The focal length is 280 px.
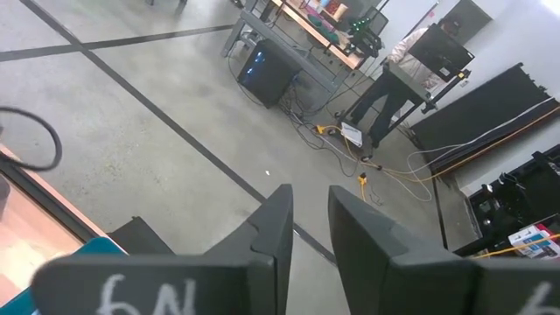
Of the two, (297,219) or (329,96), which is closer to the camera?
(297,219)

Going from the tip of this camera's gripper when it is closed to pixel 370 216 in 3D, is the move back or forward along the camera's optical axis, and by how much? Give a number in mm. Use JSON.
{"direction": "back", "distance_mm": 27}

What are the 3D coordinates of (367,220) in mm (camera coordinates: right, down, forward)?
(25, 18, 80)

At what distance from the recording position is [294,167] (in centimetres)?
255.1

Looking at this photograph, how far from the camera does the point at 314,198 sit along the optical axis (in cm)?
243.5

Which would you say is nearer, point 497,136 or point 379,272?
point 379,272

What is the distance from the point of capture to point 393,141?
4.33m

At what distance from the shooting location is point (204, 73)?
2.69 meters

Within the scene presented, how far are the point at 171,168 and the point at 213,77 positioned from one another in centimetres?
125.3

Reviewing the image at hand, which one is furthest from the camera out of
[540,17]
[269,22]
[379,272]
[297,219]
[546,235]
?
[540,17]

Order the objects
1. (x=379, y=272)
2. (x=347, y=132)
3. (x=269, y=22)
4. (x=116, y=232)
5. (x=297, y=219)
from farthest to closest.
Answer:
(x=347, y=132), (x=269, y=22), (x=297, y=219), (x=116, y=232), (x=379, y=272)

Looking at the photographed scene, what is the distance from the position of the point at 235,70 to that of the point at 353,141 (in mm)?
1512

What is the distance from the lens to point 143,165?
5.581 ft

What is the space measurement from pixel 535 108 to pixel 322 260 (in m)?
3.48

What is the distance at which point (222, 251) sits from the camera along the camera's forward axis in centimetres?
6.2

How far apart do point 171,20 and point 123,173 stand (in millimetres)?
2080

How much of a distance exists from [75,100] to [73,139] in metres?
0.32

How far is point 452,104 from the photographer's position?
13.550ft

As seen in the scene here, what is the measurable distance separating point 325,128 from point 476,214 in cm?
303.3

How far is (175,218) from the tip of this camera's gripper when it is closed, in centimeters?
164.0

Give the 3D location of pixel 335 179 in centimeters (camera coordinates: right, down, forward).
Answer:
(55.5, 23.5, 280.9)

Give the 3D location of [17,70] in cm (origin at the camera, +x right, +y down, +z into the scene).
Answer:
(-149.7, -48.9, 161.9)

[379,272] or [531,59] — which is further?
[531,59]

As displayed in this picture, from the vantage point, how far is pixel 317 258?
2.00 metres

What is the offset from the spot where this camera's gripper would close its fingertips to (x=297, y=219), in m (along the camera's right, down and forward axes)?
(0.124, 0.459, 2.042)

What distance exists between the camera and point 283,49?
2.77 meters

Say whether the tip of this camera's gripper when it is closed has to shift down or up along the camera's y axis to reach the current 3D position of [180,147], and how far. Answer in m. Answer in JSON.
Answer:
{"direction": "up", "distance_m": 0.077}
